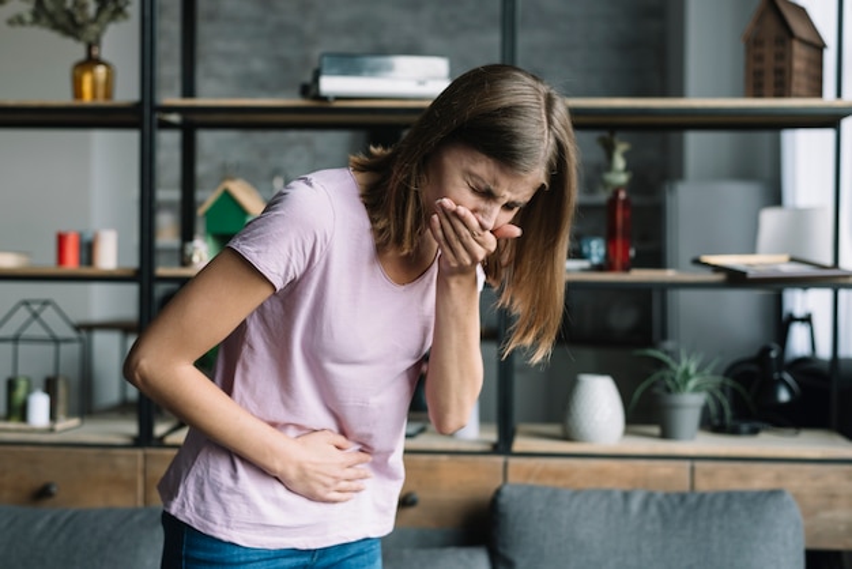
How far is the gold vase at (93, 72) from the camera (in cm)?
275.6
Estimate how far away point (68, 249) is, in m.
2.762
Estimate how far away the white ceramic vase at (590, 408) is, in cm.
260.4
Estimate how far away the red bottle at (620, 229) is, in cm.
266.0
